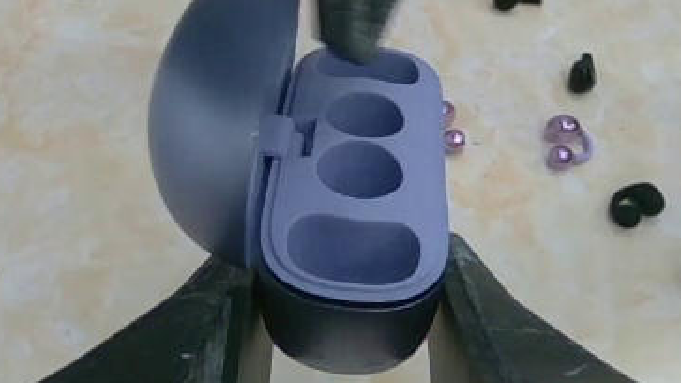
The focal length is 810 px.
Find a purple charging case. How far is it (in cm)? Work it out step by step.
Position in the image: (297, 153)
Endpoints: (190, 6), (436, 307)
Apparent size = sqrt((436 - 190)^2 + (307 - 6)^2) = 389 px
True size: about 5.7 cm
Depth = focal length * true size / apparent size = 810 * 5.7 / 389 = 11.9 cm
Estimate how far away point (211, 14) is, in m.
0.122
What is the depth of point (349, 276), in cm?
11.6
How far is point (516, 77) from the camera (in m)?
0.472
